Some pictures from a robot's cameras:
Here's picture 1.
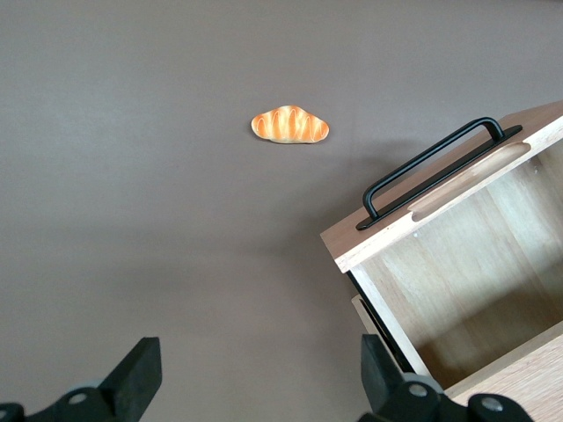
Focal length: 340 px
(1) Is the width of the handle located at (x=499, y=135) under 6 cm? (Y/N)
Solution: Y
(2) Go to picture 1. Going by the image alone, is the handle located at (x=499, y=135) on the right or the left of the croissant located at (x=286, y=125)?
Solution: right
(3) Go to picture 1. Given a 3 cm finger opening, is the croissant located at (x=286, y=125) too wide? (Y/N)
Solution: Y
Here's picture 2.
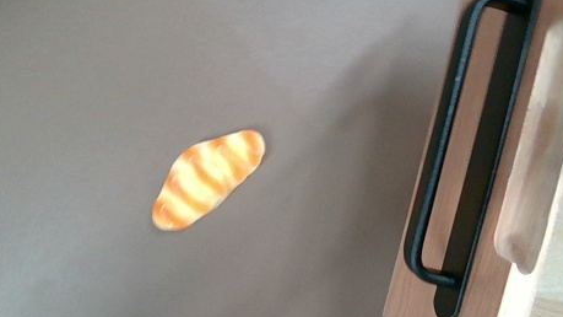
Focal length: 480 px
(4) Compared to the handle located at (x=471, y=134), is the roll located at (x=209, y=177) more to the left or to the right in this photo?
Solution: left
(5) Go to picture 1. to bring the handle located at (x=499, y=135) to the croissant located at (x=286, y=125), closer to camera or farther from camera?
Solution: farther
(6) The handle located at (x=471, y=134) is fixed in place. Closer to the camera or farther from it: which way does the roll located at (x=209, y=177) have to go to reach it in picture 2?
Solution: closer
